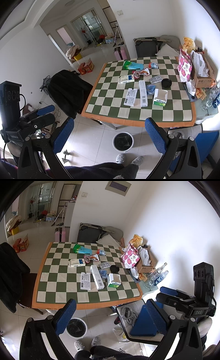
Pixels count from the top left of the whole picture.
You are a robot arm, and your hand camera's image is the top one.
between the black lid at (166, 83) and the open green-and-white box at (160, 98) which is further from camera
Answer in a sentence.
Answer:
From the camera's viewpoint, the farther of the black lid at (166, 83) and the open green-and-white box at (160, 98) is the black lid.
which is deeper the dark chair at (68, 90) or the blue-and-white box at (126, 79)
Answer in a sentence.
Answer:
Comparing the dark chair at (68, 90) with the blue-and-white box at (126, 79), the object at greater depth is the dark chair.
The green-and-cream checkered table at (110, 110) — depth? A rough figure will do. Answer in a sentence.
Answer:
In camera coordinates, the green-and-cream checkered table at (110, 110) has a depth of 61 cm.
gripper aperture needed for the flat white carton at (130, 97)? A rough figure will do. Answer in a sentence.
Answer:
The flat white carton at (130, 97) measures 7 cm across.
